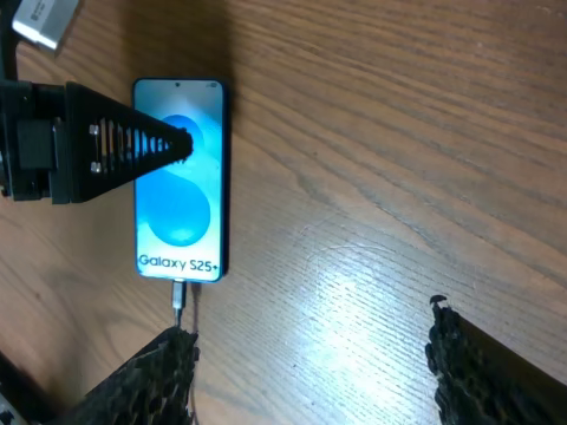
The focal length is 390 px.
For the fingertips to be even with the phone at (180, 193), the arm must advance 0.206 m.
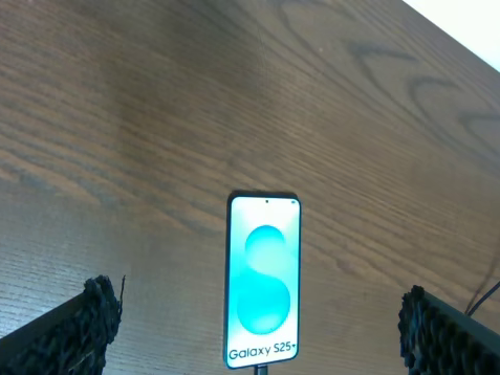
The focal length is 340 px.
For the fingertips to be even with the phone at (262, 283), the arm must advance 0.176 m.
